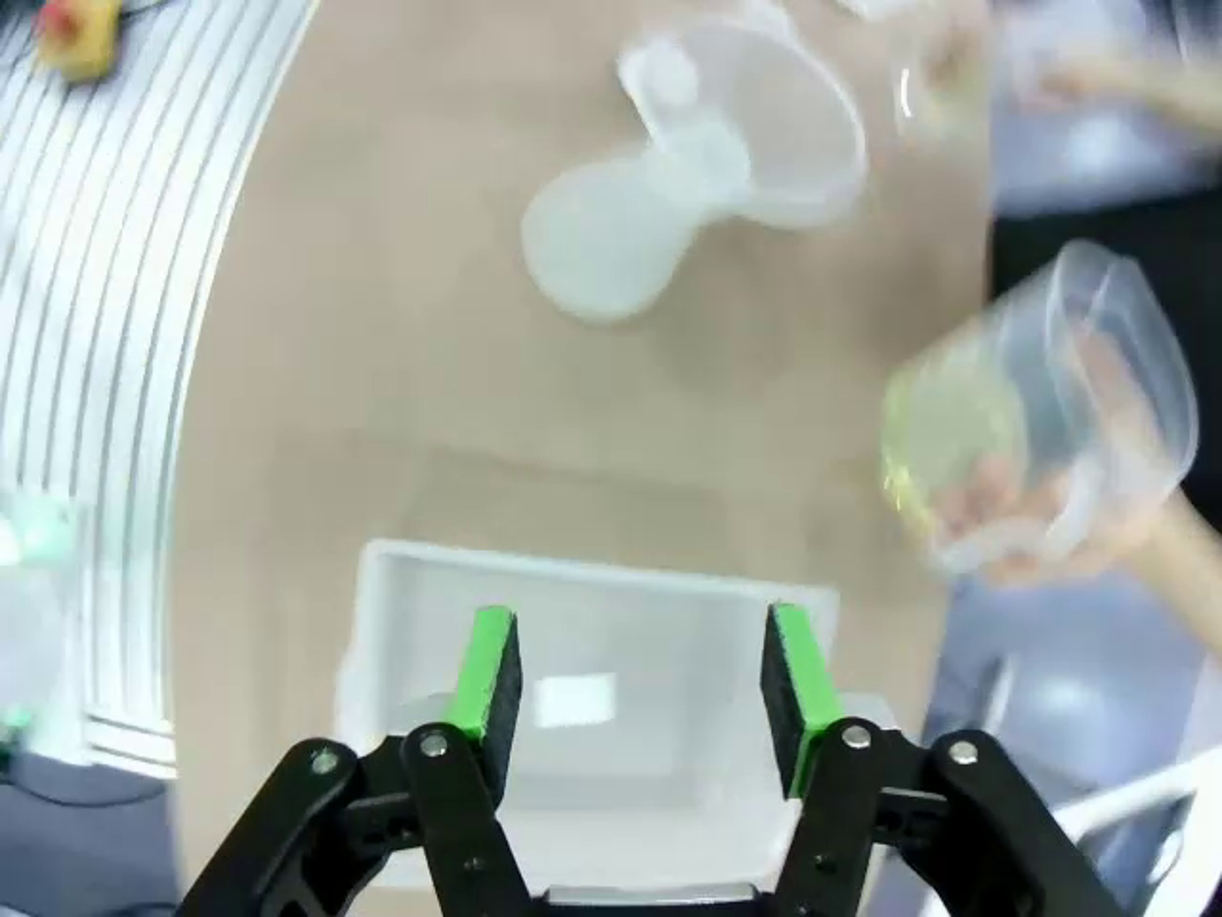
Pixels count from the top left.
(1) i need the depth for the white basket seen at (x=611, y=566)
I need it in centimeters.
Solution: 45.6
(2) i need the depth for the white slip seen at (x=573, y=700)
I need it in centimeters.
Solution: 45.0
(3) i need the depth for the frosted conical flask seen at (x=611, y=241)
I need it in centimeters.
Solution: 44.4
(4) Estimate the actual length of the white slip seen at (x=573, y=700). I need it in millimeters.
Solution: 57
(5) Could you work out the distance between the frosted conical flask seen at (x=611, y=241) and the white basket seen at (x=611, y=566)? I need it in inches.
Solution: 8.5
